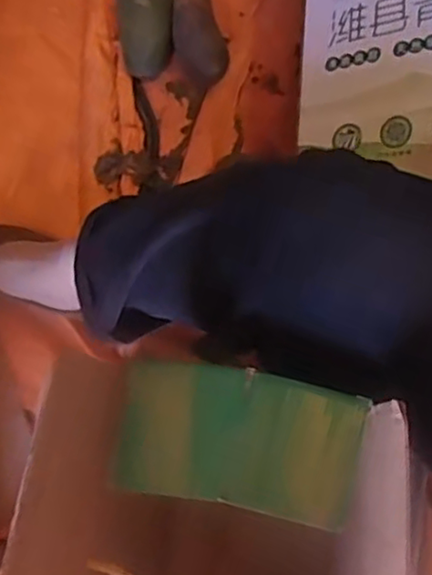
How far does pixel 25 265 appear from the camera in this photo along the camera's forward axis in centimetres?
66.0

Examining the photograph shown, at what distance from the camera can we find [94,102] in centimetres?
79.8

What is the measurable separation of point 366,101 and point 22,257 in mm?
370

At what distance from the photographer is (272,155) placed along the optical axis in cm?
73.5

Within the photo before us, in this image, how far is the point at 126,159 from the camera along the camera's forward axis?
2.473 feet

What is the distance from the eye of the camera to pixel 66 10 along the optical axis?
2.731ft

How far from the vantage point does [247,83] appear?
2.561 feet

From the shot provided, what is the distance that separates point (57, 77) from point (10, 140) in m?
0.098

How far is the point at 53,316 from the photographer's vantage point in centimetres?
72.6

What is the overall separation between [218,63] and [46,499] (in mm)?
577

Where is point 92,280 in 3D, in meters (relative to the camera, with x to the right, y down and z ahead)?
(-0.098, -0.004, 0.532)

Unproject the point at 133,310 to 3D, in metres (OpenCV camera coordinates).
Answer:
(-0.071, 0.022, 0.577)

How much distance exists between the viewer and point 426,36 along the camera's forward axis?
55.8 cm

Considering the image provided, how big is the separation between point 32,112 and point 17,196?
3.88 inches

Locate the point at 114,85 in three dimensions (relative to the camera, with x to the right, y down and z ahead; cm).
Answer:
(-11.7, -23.5, 78.8)

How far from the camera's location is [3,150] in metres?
0.781

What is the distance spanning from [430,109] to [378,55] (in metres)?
0.075
